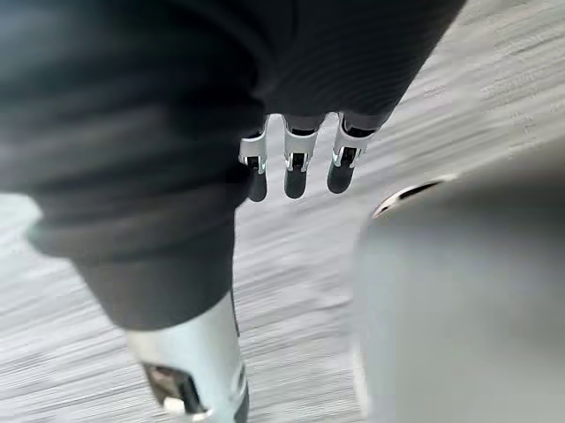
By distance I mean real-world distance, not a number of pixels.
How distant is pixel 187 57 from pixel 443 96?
0.72 metres

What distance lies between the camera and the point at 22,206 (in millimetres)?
876

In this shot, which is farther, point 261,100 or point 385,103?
point 385,103

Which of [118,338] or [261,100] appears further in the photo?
[118,338]

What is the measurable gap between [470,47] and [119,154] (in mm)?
806

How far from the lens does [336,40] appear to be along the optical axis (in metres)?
0.05

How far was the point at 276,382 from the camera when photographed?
54.8 centimetres

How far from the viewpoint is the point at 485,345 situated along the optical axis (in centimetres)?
19.8

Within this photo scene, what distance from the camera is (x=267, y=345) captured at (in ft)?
1.87

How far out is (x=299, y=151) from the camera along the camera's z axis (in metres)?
0.16

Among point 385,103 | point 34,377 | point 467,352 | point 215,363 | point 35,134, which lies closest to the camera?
point 35,134

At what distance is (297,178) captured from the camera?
19.0 cm

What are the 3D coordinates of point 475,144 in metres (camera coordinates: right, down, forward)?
(0.418, -0.163, 0.556)

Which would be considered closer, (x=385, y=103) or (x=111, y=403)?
(x=385, y=103)

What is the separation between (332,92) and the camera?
70 millimetres

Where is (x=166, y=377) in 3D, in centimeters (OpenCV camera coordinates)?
(-2.5, 3.6, 6.2)

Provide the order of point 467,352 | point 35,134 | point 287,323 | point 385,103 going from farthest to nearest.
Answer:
point 287,323 → point 467,352 → point 385,103 → point 35,134

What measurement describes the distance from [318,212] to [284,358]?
31.6 cm

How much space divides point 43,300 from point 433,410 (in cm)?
96.2

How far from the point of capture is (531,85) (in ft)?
1.78

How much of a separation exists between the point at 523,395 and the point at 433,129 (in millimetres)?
540

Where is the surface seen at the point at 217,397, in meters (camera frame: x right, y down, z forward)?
(-0.014, 0.044, 0.067)

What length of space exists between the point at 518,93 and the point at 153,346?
2.565 ft
